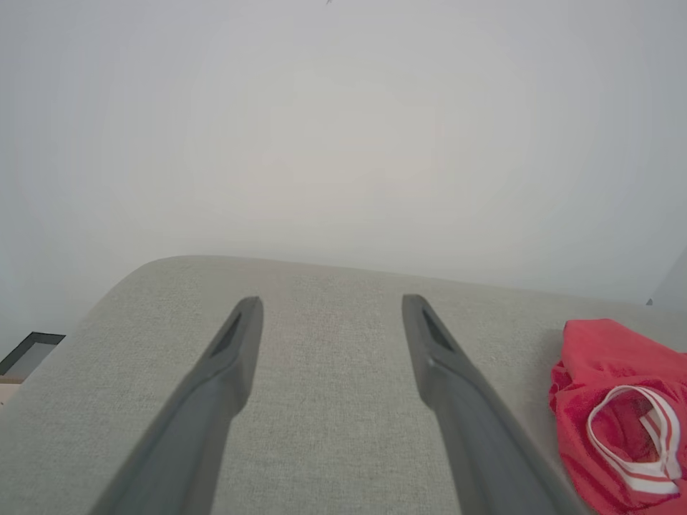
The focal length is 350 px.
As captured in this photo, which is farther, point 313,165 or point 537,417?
point 313,165

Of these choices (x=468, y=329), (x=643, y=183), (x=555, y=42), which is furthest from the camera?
(x=643, y=183)

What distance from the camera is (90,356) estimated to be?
334 mm

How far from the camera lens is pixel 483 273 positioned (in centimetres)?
69.6

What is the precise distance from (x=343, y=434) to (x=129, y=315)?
276mm

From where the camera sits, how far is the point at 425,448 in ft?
0.896

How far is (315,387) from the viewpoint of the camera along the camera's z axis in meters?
0.311

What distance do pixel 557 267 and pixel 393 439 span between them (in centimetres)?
59.6

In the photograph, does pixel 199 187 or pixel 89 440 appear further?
pixel 199 187

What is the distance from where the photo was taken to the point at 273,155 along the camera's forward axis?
21.28 inches

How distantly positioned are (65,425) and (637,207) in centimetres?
90.4

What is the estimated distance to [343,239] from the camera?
2.067ft

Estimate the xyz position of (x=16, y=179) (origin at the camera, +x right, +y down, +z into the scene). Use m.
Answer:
(-0.537, -0.127, 0.538)

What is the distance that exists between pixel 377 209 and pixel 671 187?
22.15 inches

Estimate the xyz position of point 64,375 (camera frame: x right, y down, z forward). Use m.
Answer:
(-0.258, 0.110, 0.312)

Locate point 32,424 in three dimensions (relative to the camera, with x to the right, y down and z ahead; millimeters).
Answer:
(-251, 136, 268)

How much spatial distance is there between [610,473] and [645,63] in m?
0.597

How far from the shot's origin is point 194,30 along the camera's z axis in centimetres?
43.3

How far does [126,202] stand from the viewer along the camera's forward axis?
0.571 meters

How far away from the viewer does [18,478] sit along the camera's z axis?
0.234 metres

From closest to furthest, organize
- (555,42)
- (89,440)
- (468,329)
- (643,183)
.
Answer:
(89,440) < (468,329) < (555,42) < (643,183)

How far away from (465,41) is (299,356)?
0.472 meters
